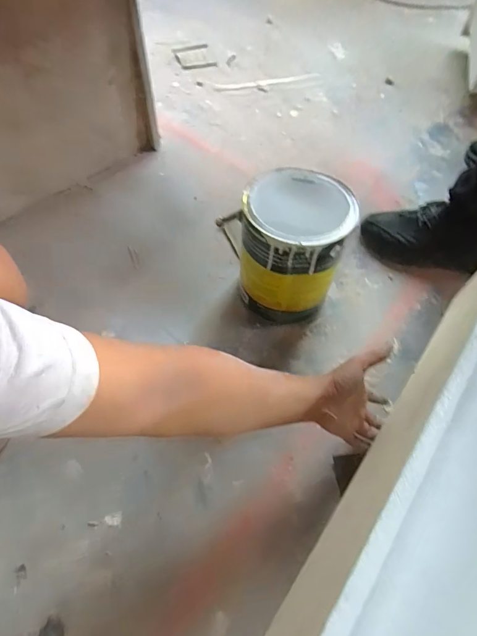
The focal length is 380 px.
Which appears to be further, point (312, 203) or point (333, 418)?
point (312, 203)

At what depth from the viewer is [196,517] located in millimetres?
506

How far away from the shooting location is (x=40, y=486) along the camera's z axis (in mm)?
515

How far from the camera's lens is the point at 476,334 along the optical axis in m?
0.375

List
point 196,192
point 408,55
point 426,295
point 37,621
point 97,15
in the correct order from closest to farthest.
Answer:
point 37,621
point 97,15
point 426,295
point 196,192
point 408,55

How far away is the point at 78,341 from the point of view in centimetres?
25.5

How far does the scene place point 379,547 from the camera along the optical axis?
0.891 feet

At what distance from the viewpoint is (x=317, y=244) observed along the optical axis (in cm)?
49.3

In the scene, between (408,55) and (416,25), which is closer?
(408,55)

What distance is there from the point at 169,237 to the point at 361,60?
89.9 cm

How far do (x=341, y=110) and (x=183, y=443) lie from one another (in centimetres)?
94.7

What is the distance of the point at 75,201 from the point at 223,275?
398 millimetres

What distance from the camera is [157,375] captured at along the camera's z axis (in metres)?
0.315

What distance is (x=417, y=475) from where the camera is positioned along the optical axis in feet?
1.001

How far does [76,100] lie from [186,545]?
80.4 centimetres

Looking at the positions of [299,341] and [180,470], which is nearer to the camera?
[180,470]

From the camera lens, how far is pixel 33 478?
1.702ft

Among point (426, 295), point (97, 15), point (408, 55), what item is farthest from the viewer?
point (408, 55)

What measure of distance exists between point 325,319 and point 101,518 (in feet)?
1.510

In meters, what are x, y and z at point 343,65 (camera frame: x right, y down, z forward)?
(0.320, -0.770, 1.149)

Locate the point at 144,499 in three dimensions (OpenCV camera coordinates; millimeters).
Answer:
(-128, 248, 513)

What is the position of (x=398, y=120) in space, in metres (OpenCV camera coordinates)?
(0.428, -0.529, 1.008)

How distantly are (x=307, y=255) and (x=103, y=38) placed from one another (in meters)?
0.522
